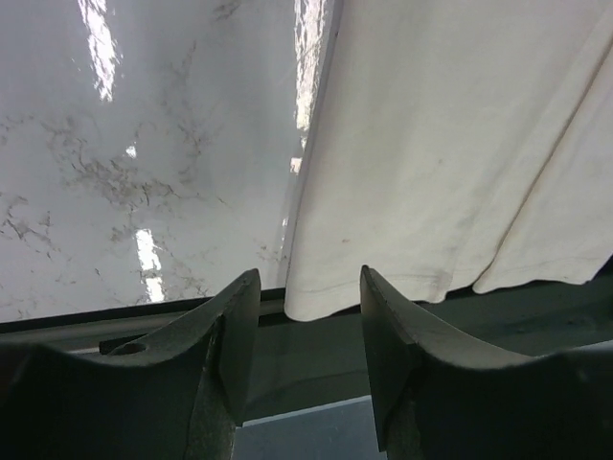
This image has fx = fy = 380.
Seen from the camera, the surface at (448,445) lies at a depth of 0.060 metres.
In camera coordinates, the surface at (111,67) has a depth of 0.128 metres.
Seen from the camera, the surface at (261,183) lies at a depth of 0.174 metres.
Along the optical axis, the surface at (163,225) lies beyond the surface at (371,306) by 0.055 metres.
Along the optical axis, the surface at (192,282) lies beyond the surface at (261,124) by 0.044 metres.
